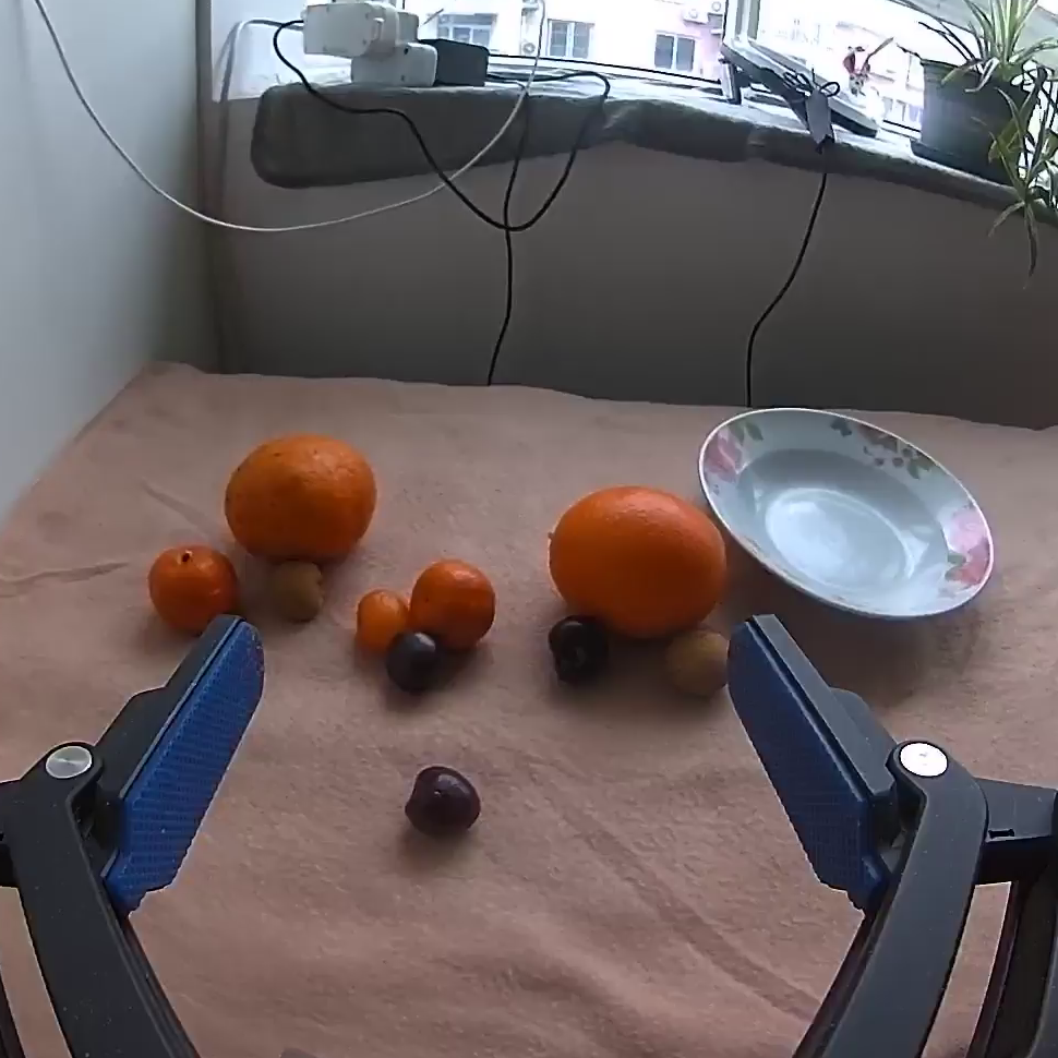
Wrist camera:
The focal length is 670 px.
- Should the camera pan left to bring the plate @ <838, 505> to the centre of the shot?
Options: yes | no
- no
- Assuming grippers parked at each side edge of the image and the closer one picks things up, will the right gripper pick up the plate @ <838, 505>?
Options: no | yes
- yes
